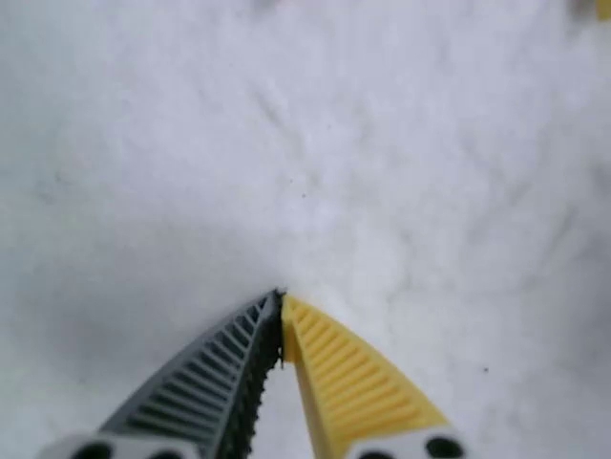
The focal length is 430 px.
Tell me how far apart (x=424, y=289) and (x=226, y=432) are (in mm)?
66

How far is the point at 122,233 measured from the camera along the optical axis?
11.9 centimetres

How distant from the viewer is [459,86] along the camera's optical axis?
4.14 inches

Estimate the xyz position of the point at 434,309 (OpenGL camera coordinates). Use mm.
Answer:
(36, -22, -121)

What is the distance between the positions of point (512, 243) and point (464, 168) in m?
0.024

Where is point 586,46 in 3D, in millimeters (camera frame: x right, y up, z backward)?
(66, 43, -101)

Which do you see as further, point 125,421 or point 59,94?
point 59,94

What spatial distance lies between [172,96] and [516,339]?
0.374ft

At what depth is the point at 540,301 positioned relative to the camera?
4.69 inches

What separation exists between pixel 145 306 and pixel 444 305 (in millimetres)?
85

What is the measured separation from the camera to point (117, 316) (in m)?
0.126

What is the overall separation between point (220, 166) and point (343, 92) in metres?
0.037

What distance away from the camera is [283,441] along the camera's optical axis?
0.135m

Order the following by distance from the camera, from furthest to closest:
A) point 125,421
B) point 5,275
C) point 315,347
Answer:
point 5,275 → point 315,347 → point 125,421

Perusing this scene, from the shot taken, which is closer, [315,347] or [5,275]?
[315,347]

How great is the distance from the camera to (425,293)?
0.394 feet

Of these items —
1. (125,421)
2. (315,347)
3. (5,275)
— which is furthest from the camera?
(5,275)

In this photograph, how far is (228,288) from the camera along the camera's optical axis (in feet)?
0.401

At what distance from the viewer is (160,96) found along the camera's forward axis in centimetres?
10.9

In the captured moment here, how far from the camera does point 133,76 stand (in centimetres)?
10.8

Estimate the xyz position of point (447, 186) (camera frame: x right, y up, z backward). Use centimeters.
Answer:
(3.7, 1.1, -11.2)
